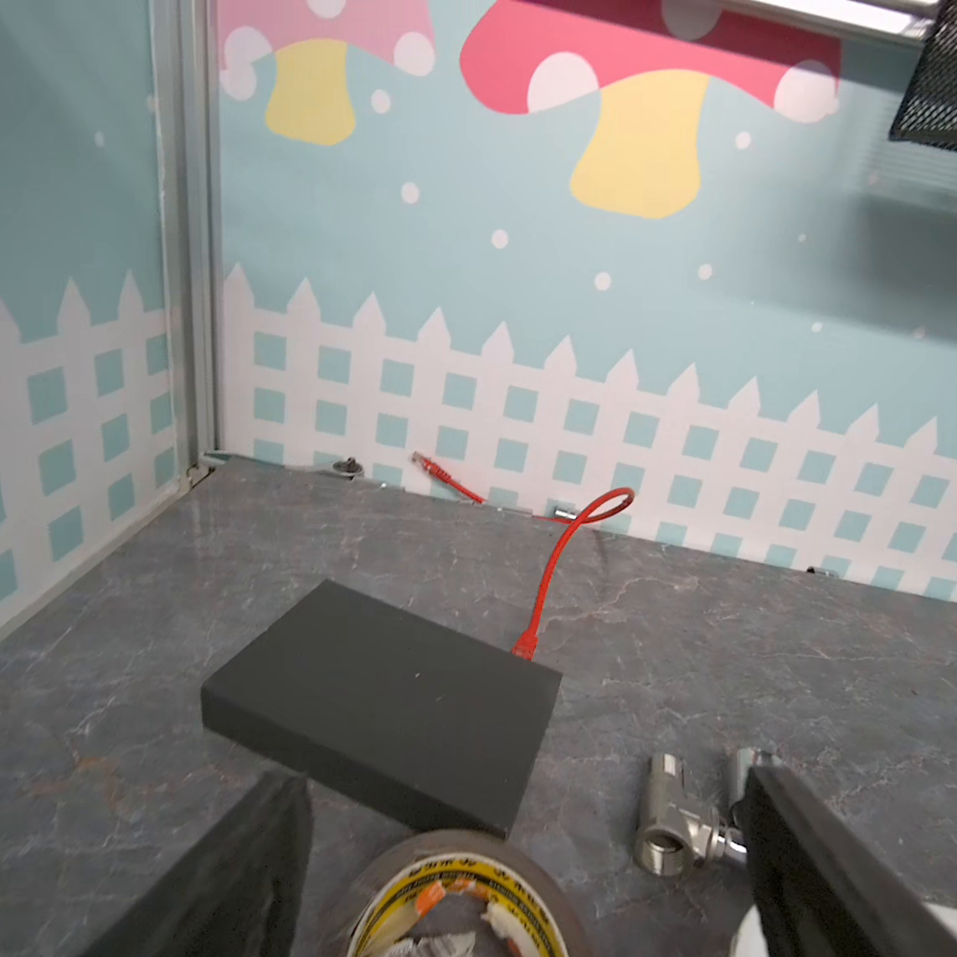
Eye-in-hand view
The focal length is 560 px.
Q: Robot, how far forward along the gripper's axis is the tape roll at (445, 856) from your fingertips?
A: Roughly 7.5 cm ahead of the tips.
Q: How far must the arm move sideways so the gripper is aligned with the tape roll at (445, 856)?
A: 2.8 cm to the left, approximately.
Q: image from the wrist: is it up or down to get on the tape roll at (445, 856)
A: It's down.
